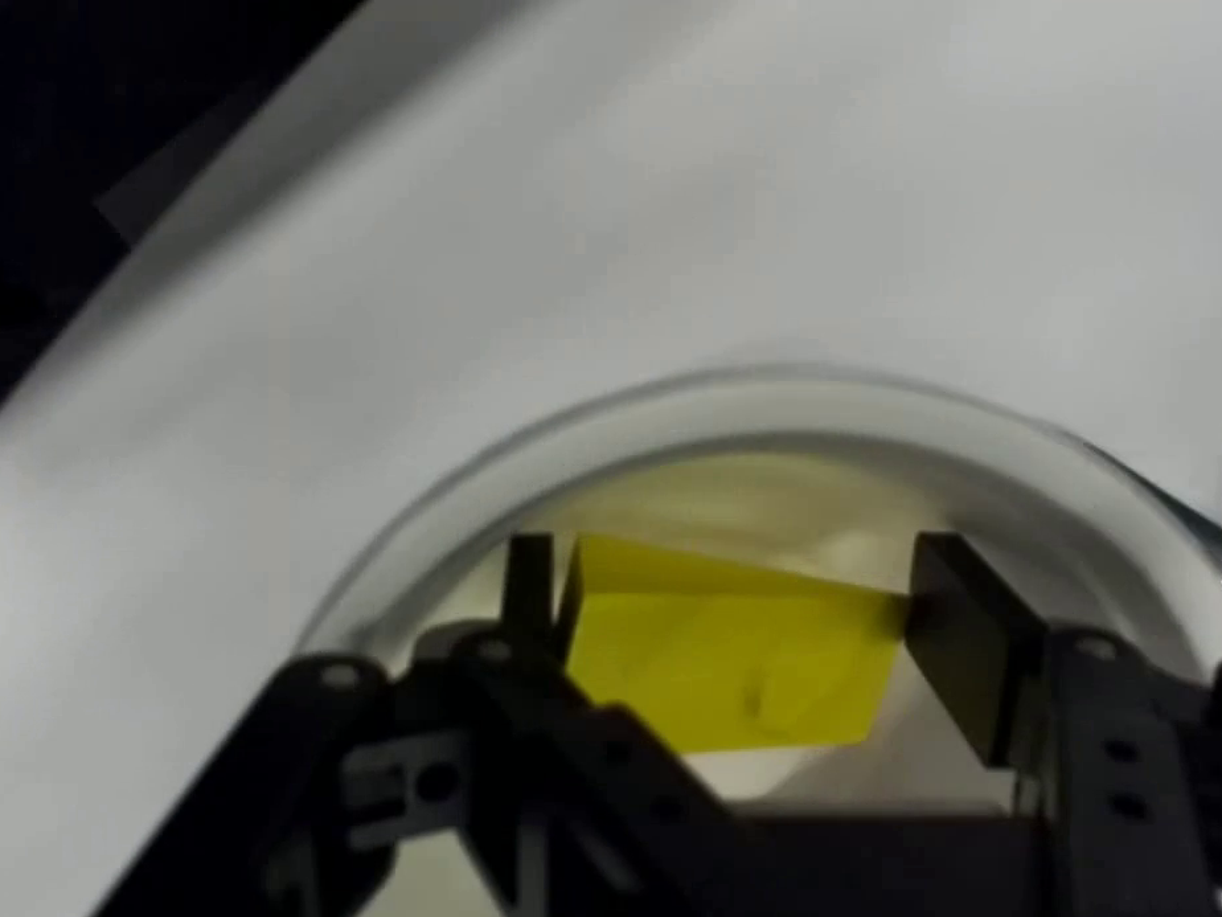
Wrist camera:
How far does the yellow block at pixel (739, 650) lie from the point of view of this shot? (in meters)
I'd say 0.16 meters.

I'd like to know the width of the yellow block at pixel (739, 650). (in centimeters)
3 centimeters

